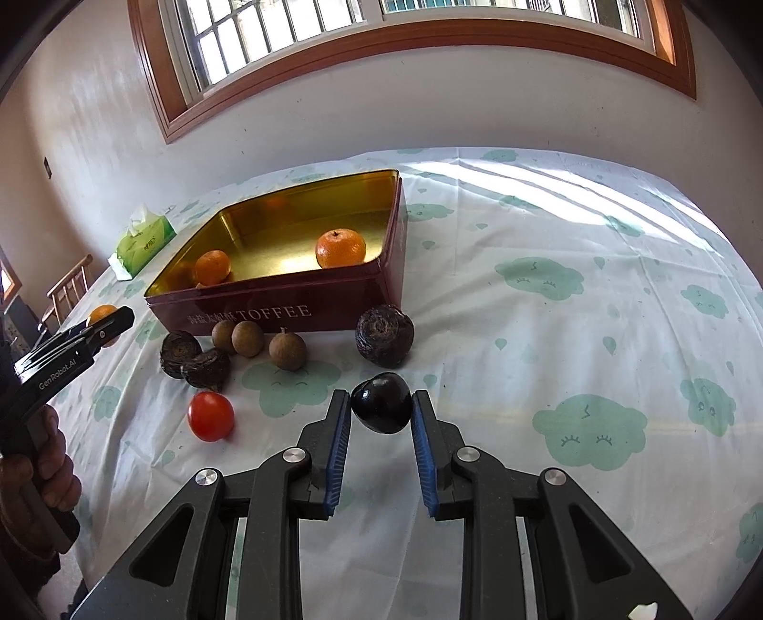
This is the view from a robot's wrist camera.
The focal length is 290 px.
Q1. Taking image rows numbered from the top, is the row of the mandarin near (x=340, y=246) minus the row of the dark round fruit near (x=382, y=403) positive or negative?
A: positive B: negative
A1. B

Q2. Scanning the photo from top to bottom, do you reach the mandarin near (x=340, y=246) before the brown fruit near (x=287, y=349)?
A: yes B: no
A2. A

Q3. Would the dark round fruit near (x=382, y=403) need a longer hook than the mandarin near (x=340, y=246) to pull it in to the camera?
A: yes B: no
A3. B

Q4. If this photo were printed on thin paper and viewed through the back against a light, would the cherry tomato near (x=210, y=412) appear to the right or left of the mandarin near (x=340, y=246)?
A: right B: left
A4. A

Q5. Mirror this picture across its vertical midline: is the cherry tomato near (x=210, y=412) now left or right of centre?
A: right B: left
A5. A

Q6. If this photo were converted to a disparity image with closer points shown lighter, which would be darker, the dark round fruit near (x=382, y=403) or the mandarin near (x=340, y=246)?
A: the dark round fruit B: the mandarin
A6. B

